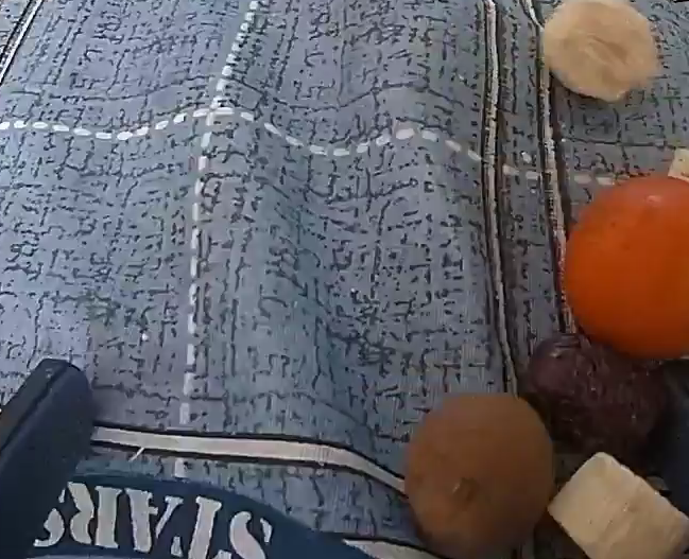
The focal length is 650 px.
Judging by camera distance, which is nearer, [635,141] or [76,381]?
[76,381]

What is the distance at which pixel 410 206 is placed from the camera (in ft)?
0.421

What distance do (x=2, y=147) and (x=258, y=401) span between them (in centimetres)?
9.3

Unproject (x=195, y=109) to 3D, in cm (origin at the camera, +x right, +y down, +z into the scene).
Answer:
(-3.4, -3.8, 14.3)

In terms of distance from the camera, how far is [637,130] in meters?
0.141

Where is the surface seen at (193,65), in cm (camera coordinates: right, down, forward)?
(-3.7, -5.1, 15.1)

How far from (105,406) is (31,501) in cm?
2.9

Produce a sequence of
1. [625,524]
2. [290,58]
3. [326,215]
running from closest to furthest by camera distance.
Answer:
[625,524] < [326,215] < [290,58]

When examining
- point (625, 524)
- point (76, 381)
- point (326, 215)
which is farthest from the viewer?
point (326, 215)

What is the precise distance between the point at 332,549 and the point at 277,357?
0.034m

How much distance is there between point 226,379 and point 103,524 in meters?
0.035

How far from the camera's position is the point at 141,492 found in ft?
0.352

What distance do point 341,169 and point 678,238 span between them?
69mm

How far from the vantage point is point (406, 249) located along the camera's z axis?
12.5 centimetres

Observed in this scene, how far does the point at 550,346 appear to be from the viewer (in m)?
0.106

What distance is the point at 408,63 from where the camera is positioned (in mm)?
147

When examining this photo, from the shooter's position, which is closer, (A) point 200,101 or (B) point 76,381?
(B) point 76,381

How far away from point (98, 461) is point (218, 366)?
0.029 metres

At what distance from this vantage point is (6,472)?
0.083 meters

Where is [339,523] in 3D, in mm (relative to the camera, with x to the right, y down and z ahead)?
(-1, 37, 93)

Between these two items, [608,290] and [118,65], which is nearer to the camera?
[608,290]

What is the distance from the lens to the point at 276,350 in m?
0.111

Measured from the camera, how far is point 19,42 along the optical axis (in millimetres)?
160
